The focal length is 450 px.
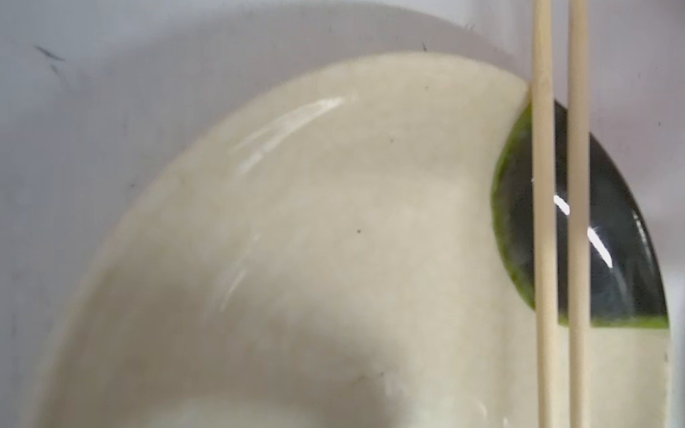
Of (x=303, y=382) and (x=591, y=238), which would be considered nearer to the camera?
(x=303, y=382)

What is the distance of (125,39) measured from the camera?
95 millimetres

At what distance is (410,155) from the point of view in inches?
4.34

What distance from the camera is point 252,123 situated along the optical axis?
0.304ft

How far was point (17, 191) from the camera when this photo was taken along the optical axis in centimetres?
8.8

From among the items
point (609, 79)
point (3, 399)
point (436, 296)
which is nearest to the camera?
point (3, 399)

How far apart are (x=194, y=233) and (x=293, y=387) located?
3.8cm

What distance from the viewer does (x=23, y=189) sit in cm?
8.9

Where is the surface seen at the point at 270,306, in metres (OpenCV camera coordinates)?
(-0.014, 0.019, 0.100)

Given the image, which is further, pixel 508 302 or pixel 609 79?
pixel 609 79

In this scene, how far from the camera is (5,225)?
8.8 cm

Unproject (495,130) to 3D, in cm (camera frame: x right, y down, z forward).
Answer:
(4.2, -2.1, 11.6)

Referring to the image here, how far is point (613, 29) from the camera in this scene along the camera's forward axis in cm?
15.0

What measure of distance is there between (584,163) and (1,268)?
13.1 cm

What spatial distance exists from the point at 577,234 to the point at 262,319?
0.281 ft

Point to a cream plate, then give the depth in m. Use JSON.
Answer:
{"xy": [323, 264], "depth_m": 0.104}

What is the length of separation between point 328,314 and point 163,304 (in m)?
0.034

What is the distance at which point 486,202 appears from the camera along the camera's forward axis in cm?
12.0
